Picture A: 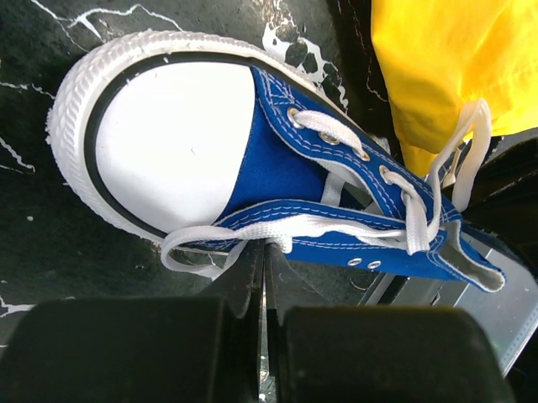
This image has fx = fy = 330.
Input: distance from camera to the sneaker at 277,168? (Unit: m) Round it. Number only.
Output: 0.13
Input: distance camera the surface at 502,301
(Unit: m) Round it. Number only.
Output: 0.47
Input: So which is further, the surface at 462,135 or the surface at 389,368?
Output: surface at 462,135
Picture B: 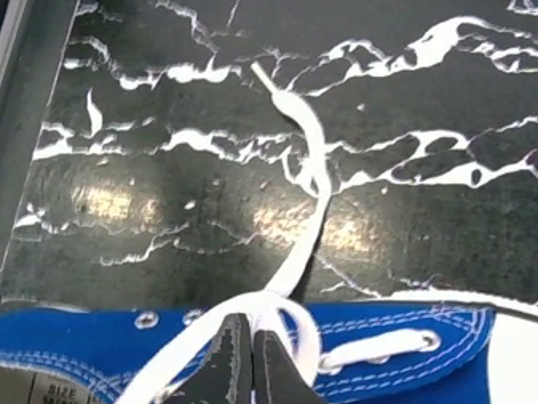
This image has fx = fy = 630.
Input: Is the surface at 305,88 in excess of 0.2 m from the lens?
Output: yes
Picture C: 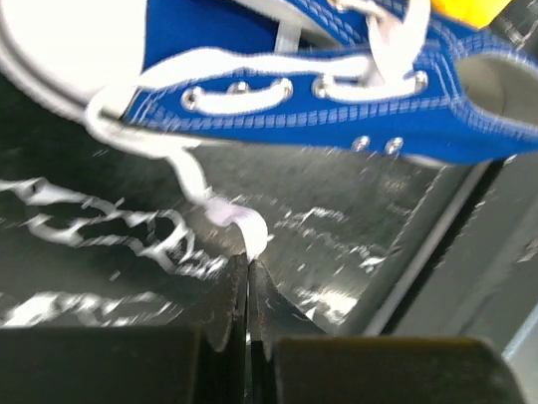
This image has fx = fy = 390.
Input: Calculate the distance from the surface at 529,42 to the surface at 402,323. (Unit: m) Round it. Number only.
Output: 0.20
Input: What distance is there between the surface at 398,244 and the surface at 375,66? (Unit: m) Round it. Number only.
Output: 0.17
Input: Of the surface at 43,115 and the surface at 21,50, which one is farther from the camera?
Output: surface at 43,115
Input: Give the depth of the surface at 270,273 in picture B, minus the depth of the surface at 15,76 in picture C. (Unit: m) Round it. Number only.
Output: 0.12
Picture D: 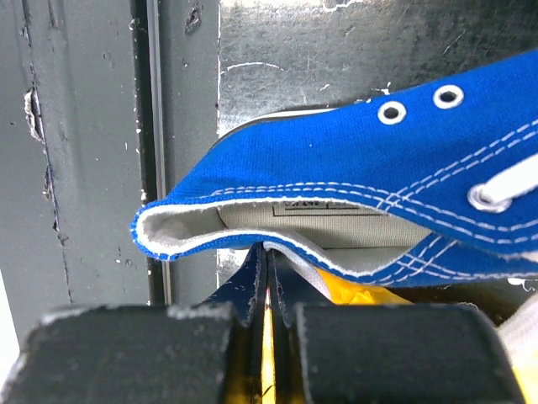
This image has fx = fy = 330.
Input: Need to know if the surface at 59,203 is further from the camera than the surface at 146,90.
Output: yes
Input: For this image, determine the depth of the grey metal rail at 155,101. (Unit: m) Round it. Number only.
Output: 0.17
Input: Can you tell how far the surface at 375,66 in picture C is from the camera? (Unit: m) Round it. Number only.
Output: 0.14
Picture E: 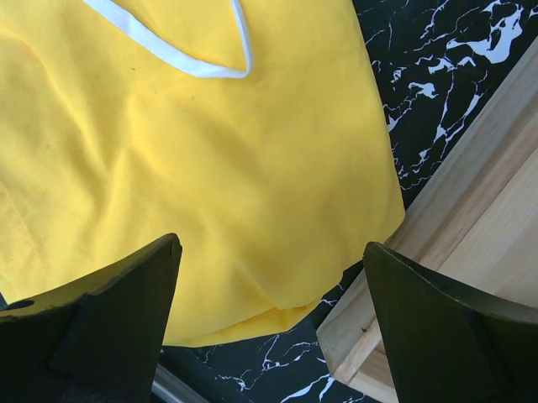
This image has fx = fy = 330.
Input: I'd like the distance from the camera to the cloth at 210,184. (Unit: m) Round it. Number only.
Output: 0.21
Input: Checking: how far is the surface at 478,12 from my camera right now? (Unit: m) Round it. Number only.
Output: 0.23
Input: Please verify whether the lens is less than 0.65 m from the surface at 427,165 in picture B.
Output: yes
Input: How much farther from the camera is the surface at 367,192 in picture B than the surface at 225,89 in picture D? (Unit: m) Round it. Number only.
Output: 0.11
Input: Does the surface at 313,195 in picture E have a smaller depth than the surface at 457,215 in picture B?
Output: yes
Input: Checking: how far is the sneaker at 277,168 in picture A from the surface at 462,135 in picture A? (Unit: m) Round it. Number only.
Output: 0.11
